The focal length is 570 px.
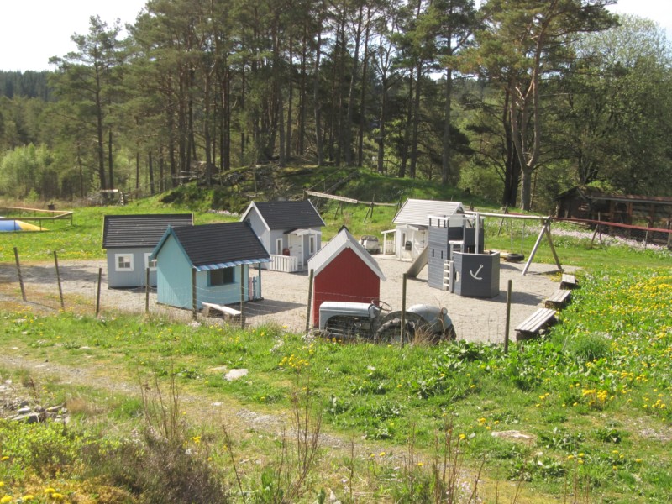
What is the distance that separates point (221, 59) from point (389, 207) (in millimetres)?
19588

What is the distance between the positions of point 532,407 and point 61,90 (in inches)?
2251

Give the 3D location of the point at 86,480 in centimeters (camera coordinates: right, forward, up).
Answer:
(-213, 488, -194)

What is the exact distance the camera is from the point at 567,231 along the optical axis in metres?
35.5

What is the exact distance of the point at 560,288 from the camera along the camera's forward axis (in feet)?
68.8

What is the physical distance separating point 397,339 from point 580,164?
140 feet

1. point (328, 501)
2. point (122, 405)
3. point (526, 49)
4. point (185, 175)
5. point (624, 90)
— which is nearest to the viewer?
point (328, 501)

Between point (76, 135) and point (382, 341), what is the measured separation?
53.3m

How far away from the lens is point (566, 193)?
4303 centimetres

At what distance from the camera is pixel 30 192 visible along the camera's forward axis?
237 feet

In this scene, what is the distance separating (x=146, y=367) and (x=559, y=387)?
7184mm

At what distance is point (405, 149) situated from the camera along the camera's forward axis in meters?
50.6

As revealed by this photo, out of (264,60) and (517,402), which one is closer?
(517,402)

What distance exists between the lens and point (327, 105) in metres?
55.1

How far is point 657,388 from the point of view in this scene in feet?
28.1

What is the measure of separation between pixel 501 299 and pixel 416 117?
2969cm

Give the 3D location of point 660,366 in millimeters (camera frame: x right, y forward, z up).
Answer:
(5366, 9477, -1895)

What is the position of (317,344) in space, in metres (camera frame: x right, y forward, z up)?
(-0.38, 11.91, -1.93)

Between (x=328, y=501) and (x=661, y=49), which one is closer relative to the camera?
(x=328, y=501)

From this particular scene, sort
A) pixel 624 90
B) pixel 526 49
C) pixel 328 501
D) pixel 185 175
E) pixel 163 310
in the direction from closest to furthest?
pixel 328 501, pixel 163 310, pixel 526 49, pixel 624 90, pixel 185 175

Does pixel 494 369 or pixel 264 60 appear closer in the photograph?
pixel 494 369

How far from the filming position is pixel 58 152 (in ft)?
205

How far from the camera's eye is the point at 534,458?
668cm
